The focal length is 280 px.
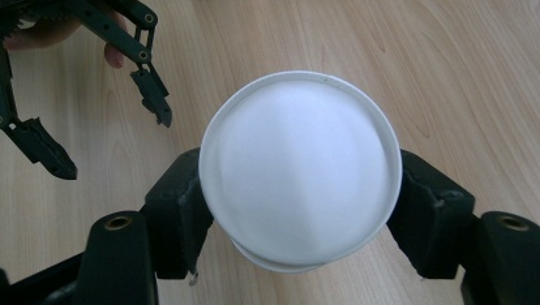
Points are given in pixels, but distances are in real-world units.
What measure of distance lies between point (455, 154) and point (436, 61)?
9.7 cm

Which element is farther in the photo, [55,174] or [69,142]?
[69,142]

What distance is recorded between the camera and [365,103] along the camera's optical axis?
0.080 m

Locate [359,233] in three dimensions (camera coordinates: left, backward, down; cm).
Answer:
(-2.3, -7.4, 2.1)

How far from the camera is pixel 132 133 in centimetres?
27.8

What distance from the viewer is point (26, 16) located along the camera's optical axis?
15.5 cm

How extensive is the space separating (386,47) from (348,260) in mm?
212

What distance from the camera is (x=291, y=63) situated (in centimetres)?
29.0

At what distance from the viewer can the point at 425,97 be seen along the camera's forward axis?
271mm

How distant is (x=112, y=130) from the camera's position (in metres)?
0.280

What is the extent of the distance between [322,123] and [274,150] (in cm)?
1.6

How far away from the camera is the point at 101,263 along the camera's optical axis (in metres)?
0.056

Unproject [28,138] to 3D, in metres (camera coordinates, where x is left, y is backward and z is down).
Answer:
(0.139, -0.162, -0.008)

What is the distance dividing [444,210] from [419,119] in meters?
0.225

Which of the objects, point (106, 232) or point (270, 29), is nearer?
point (106, 232)

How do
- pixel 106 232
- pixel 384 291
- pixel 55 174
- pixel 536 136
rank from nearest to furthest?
pixel 106 232, pixel 55 174, pixel 384 291, pixel 536 136

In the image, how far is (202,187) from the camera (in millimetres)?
76

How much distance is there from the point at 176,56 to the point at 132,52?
0.440 ft

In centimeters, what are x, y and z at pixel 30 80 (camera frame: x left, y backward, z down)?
(25.6, -30.2, -7.7)

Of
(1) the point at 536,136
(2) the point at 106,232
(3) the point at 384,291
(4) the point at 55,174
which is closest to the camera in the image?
(2) the point at 106,232

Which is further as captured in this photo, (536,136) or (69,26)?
(536,136)

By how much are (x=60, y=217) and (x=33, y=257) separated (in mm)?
39

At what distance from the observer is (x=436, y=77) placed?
27.6cm
